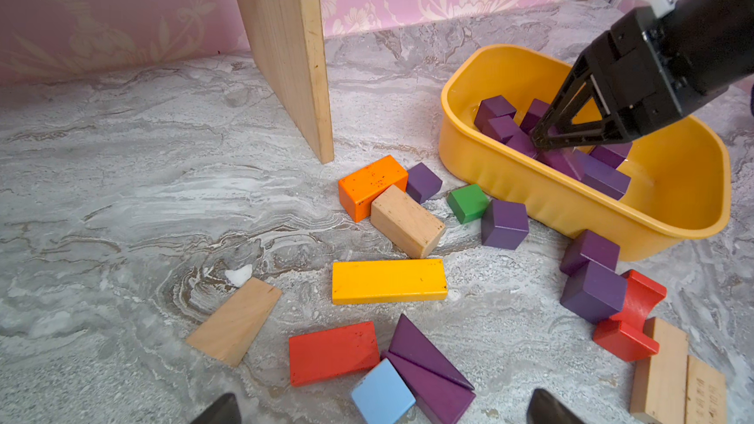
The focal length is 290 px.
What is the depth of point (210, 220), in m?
0.265
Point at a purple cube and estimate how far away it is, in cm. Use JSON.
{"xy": [506, 216], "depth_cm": 25.3}
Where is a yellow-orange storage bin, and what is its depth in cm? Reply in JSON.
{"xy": [674, 205], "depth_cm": 27.9}
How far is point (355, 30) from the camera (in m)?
0.474
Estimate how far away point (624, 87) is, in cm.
17.9
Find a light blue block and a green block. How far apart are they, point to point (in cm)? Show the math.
Light blue block: pixel (384, 399), depth ~ 17.7 cm
Green block: pixel (468, 201), depth ~ 27.7 cm
Gap in the image plane ~ 14.6 cm
Depth gap = 27.7 - 17.7 = 10.0 cm
Distance = sqrt(gap in the image plane**2 + depth gap**2) = sqrt(14.6**2 + 10.0**2) = 17.7 cm
